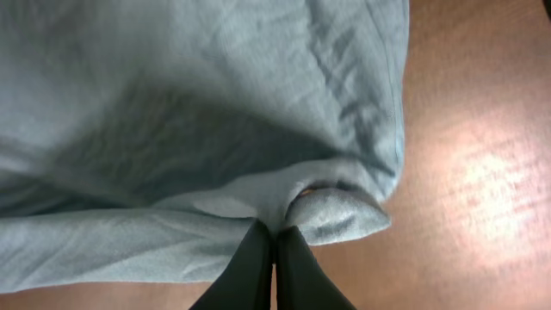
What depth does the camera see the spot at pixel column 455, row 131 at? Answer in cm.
18.3 centimetres
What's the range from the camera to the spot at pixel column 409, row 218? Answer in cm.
20.3 centimetres
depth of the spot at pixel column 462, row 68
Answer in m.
0.173 metres
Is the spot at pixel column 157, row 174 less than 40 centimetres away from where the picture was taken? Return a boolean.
true
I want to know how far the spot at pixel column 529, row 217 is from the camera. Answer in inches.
7.6 inches
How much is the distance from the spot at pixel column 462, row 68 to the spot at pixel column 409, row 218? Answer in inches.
4.2 inches
